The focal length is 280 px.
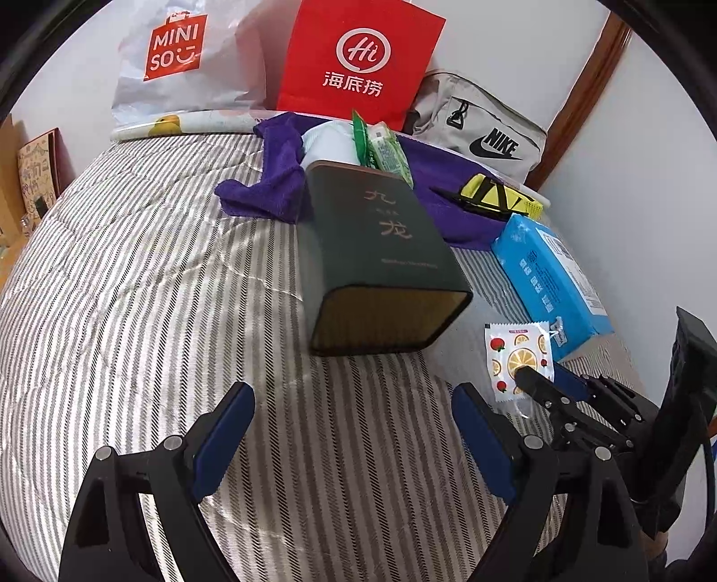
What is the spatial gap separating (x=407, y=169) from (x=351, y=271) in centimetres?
21.4

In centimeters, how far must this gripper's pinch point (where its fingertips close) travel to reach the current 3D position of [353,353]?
3.3

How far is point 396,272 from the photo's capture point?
0.12 meters

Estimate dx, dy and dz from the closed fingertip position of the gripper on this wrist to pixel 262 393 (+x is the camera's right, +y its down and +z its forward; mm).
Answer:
(-47, 8, 3)

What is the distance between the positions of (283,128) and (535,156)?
55.0cm

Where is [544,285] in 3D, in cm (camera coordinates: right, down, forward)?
(18.3, -2.5, 21.9)

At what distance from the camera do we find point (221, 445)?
0.08 m

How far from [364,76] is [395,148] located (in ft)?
0.73

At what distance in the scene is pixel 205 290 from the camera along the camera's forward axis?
0.518ft

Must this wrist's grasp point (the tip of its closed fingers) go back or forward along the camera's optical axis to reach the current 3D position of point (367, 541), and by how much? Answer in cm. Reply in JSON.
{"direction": "back", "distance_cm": 2.9}

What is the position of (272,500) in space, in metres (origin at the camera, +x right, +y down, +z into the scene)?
(-0.039, 0.090, 0.104)

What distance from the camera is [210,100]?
25.6 cm

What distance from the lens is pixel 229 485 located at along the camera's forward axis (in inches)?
3.98

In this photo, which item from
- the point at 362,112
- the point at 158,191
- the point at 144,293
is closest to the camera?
the point at 144,293

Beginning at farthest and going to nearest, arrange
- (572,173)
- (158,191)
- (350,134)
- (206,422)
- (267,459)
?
1. (572,173)
2. (350,134)
3. (158,191)
4. (267,459)
5. (206,422)

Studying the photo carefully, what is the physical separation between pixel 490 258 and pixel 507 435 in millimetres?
255

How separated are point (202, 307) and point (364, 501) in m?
0.14

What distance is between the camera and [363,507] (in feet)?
0.37

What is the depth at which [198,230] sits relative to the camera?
0.611 ft

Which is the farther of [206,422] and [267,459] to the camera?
[267,459]

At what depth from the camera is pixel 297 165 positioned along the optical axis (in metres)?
0.19

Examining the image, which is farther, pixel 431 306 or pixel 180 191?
pixel 180 191

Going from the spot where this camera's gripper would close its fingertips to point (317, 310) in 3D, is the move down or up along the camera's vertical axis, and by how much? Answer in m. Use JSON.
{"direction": "up", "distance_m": 0.035}

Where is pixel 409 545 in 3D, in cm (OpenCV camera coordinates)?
(2.9, 12.3, 10.4)

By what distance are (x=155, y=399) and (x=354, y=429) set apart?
0.11 m

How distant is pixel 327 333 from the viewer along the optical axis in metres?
0.14

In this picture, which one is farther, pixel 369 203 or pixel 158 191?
pixel 158 191
